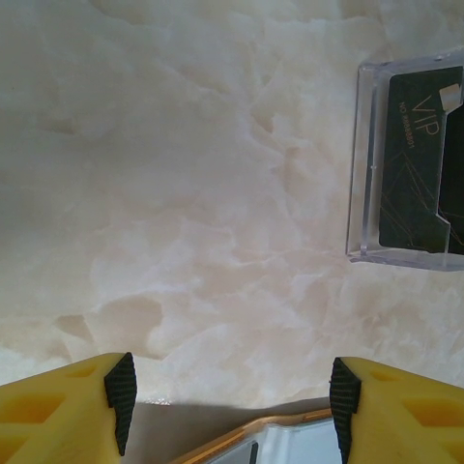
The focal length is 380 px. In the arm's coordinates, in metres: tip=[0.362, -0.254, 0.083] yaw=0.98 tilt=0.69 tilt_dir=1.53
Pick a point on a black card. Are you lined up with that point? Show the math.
Black card: pixel (420, 99)
Spot straight below the gripper: (133, 305)
Offset right in the image ≈ 0.137 m
Offset up in the image ≈ 0.092 m
Image right, in the arm's axes = (cos(yaw), sin(yaw)) = (cos(0.98), sin(0.98)) = (0.557, 0.830)
Image up, in the arm's axes = (-sin(yaw), cos(yaw)) = (-0.830, 0.557)
Move = offset right × image right + offset up × image up = 0.137 × (0.557, 0.830) + 0.092 × (-0.830, 0.557) = (0.000, 0.165) m
New position = tip + move = (0.362, -0.254) + (0.000, 0.165) = (0.362, -0.089) m
Distance to move = √(0.000² + 0.165²) = 0.165 m
Lined up (within 0.02 m)? 0.165 ≥ 0.02, so no
